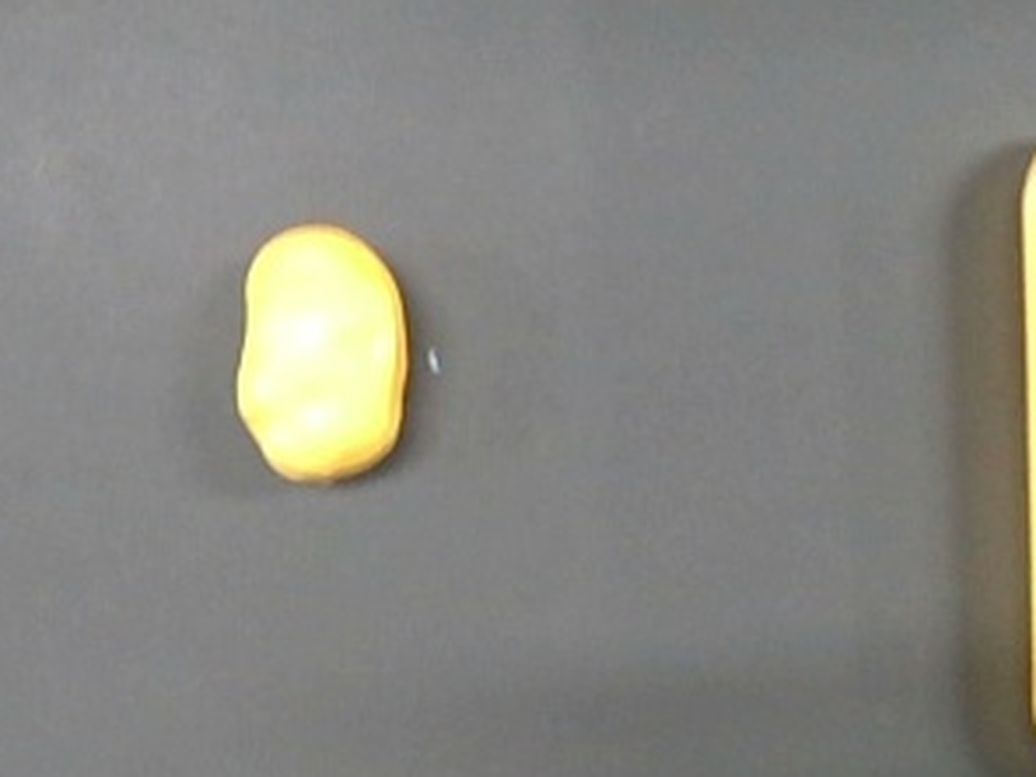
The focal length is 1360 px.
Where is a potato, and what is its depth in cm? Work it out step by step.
Location: (330, 355)
Opposite edges: (323, 225), (323, 484)
Apparent size = 484 − 225 = 259 px
Real size ≈ 9.7 cm
Depth = focal length × real size ÷ apparent size = 1360 × 9.7 ÷ 259 = 50.9 cm
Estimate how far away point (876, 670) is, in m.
0.55
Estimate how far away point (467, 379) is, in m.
0.54
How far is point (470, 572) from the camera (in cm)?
54.9
